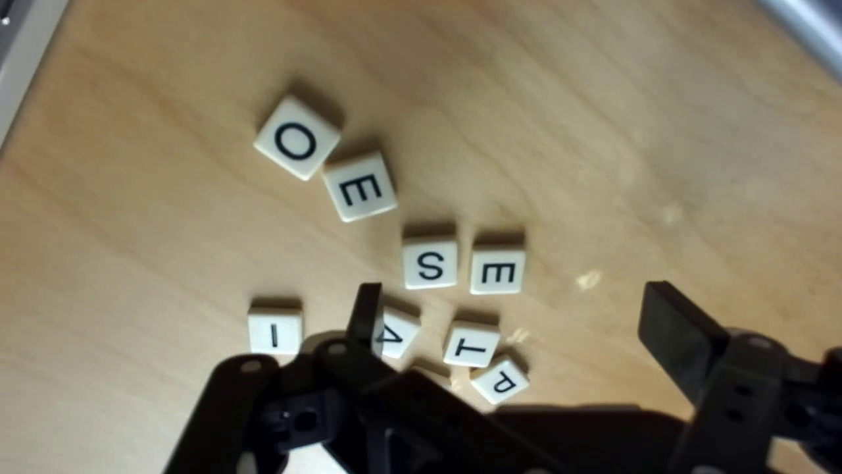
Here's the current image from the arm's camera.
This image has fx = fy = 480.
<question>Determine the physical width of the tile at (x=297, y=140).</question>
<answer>0.7 inches</answer>
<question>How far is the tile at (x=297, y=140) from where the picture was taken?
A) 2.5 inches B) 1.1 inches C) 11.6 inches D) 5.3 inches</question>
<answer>D) 5.3 inches</answer>
